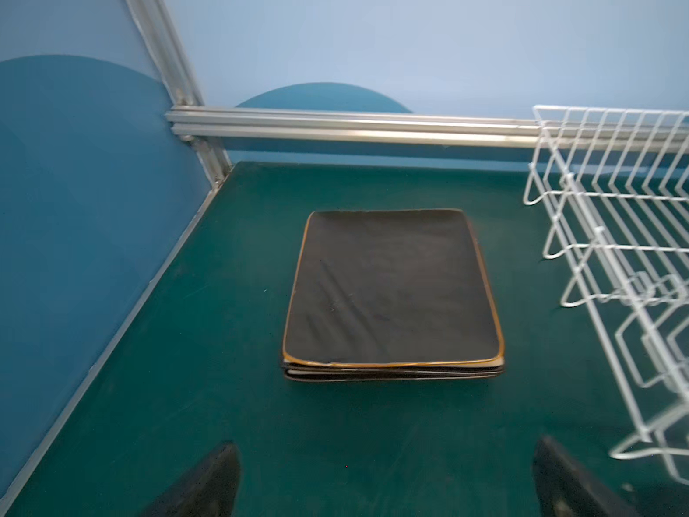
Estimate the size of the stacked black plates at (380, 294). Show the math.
True size ~ 19.6 cm
Edge pixels: (291, 297), (491, 292)
Size in pixels = sqrt((491 - 291)**2 + (297 - 292)**2) = 200 px
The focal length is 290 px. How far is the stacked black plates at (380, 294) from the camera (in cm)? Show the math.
Depth = focal length * true size / size in pixels = 290 * 19.6 / 200 = 28.4 cm
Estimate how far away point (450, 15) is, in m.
0.382
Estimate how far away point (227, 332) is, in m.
0.309
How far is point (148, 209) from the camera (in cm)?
41.1
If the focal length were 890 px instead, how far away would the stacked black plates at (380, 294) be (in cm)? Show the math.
Depth = focal length * true size / size in pixels = 890 * 19.6 / 200 = 87.2 cm
